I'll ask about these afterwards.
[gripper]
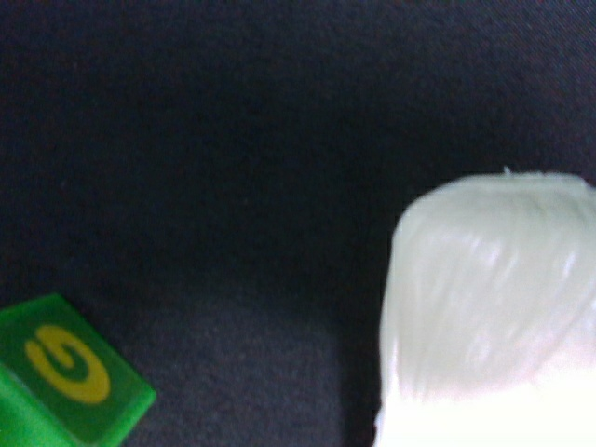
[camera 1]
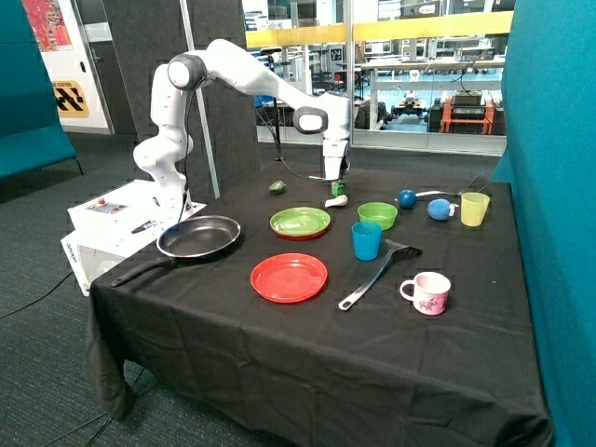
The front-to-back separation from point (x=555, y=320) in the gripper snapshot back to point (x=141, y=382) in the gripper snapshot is 32 mm.
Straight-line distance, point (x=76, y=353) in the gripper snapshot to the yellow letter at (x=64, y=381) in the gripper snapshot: 11 mm.
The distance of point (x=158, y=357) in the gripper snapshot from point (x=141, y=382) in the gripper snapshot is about 6 mm.
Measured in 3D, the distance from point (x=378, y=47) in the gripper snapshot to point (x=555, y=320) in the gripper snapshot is 66 mm.
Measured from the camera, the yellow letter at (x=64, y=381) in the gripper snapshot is 98 mm away.
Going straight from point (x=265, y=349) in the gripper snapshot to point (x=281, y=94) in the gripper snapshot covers 55 mm.
